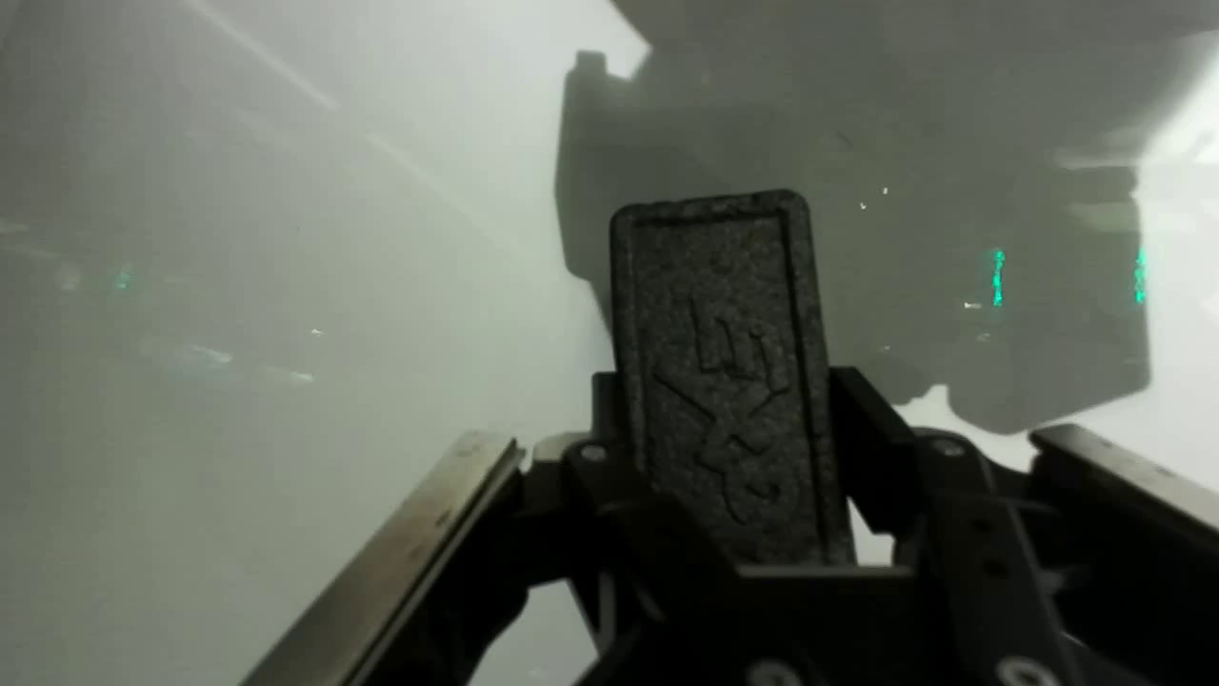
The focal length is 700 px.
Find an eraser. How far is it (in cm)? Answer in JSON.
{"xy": [714, 276], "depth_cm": 16.8}
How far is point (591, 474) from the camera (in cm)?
11.5
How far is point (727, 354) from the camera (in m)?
0.162
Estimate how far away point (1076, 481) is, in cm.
11.4
